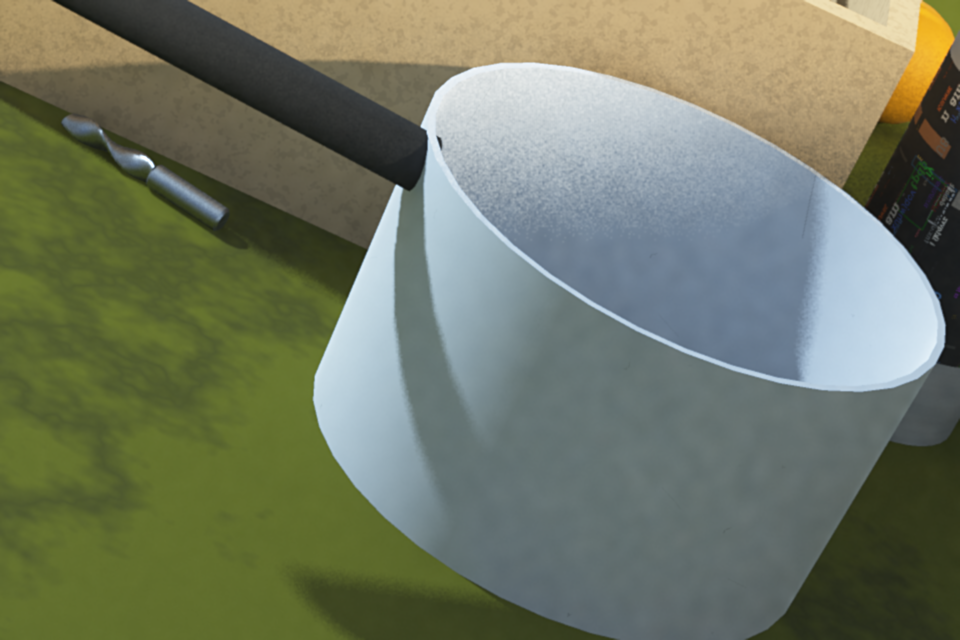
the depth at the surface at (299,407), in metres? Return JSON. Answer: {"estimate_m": 1.18}
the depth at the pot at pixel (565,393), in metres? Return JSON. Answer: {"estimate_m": 1.09}
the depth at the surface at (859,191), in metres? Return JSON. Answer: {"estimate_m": 1.56}
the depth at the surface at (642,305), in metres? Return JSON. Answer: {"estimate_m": 1.29}
